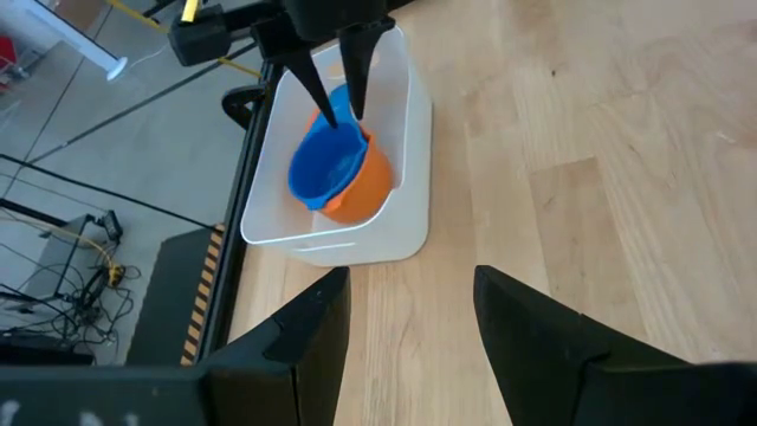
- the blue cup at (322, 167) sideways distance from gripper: left: 2.6 inches
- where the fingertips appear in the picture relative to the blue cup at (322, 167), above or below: below
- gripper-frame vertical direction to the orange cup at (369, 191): down
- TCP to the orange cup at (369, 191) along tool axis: 8.3 inches
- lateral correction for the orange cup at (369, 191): left: 0.8 inches
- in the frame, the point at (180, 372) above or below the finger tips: below
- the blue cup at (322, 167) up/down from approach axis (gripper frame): down: 0.9 inches
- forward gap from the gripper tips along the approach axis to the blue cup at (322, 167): 9.9 inches
